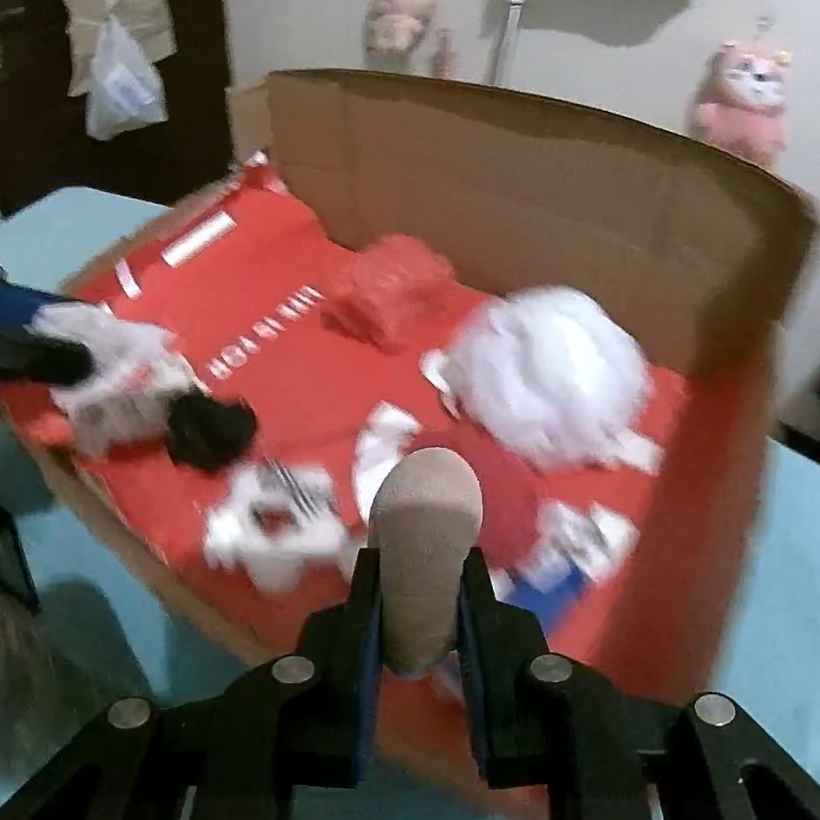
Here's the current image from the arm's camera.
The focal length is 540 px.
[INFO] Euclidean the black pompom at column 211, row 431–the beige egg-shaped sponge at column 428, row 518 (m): 0.16
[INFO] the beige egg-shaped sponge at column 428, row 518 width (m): 0.02
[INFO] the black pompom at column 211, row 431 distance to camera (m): 0.23
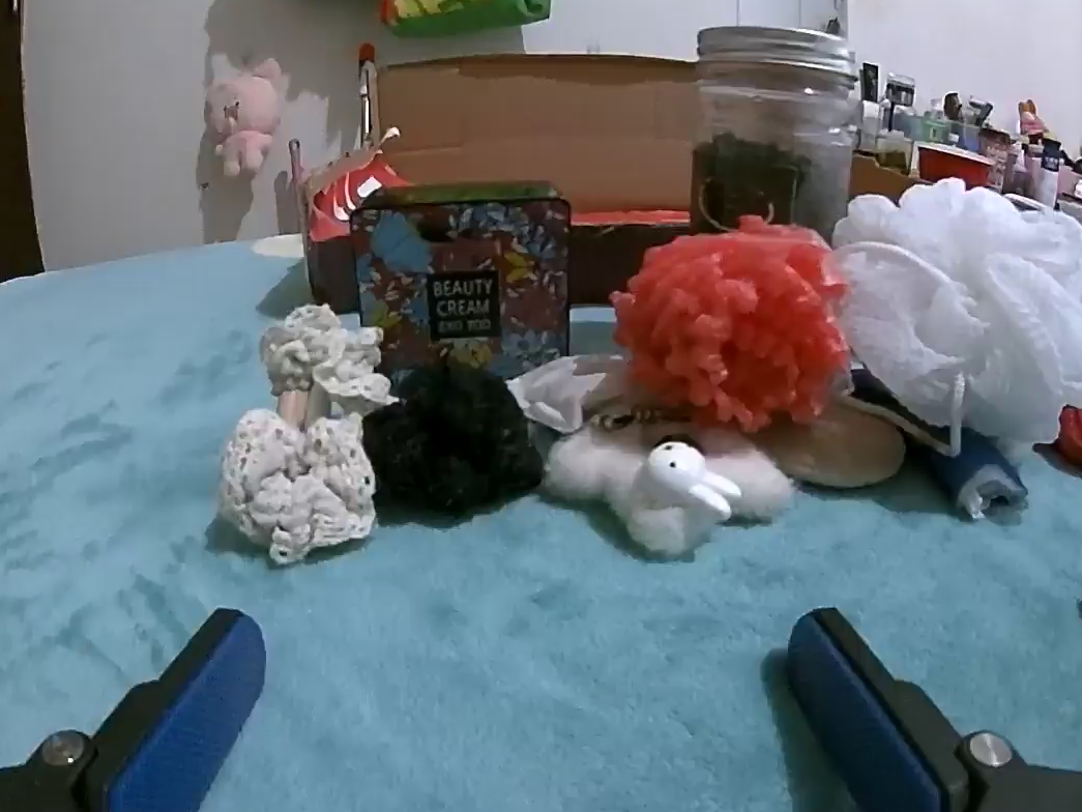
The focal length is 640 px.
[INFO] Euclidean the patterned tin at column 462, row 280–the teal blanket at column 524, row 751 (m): 0.14
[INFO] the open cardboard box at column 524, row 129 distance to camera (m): 0.48
